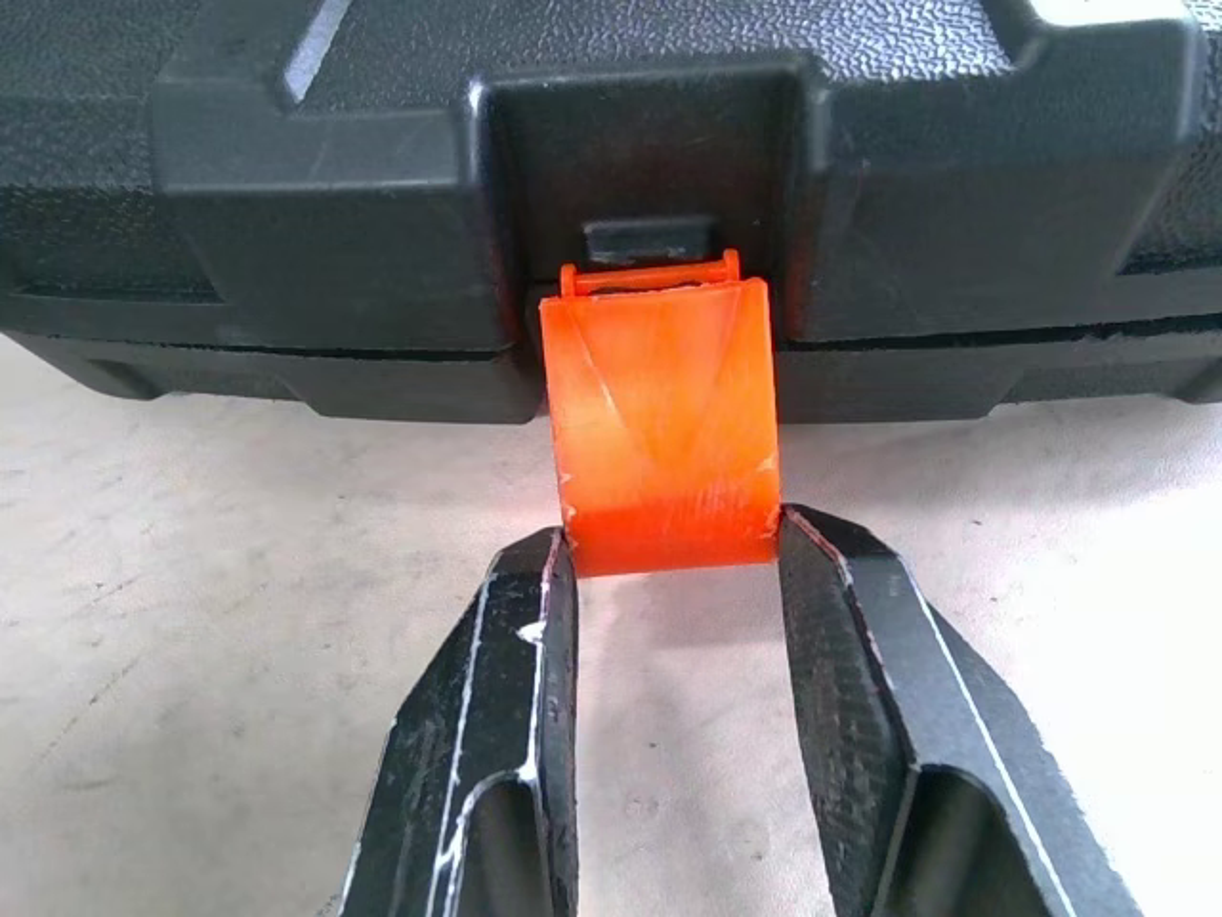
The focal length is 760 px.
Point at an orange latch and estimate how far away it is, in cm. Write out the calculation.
Pixel: (657, 419)
Edge pixels: (651, 268), (675, 567)
Size in pixels = √((675 − 651)² + (567 − 268)²) = 300 px
Physical size ≈ 3.5 cm
Distance from the camera = focal length × physical size ÷ size in pixels = 760 × 3.5 ÷ 300 = 8.9 cm
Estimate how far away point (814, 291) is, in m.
0.091
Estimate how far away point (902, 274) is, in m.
0.086
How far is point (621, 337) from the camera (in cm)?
8.4
